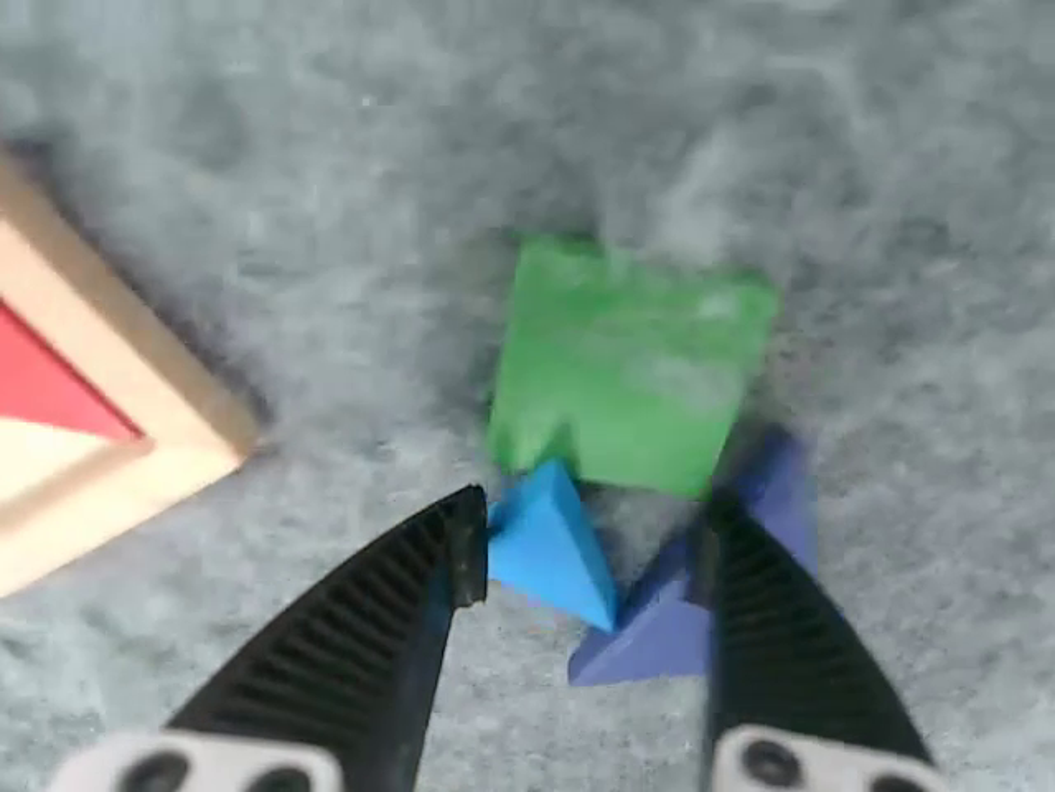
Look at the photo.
<question>Quick check: width of the green square near x=635, y=373? A rough figure will do.</question>
<answer>38 mm</answer>
<question>Along the viewing direction, how far away is the green square near x=635, y=373? A rough figure will do.</question>
<answer>113 mm</answer>
<question>Along the viewing direction, how far away is the light blue triangle near x=548, y=548? A rough figure will do.</question>
<answer>123 mm</answer>
